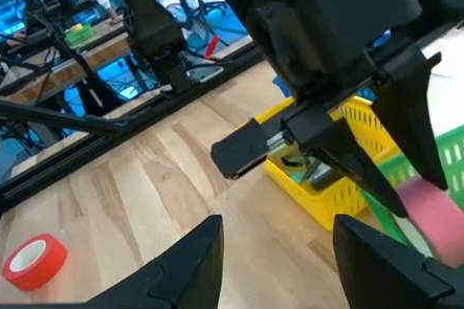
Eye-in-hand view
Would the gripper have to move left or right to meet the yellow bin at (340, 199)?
right
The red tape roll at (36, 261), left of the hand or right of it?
left
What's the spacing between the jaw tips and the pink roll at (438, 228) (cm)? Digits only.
13.4
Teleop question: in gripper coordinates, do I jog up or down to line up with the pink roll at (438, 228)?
down
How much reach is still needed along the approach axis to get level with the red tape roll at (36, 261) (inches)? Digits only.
8.4
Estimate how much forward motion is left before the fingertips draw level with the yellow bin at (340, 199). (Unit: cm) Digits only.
14.5
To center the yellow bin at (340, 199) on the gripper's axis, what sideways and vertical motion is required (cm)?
5.6 to the right and 5.5 down
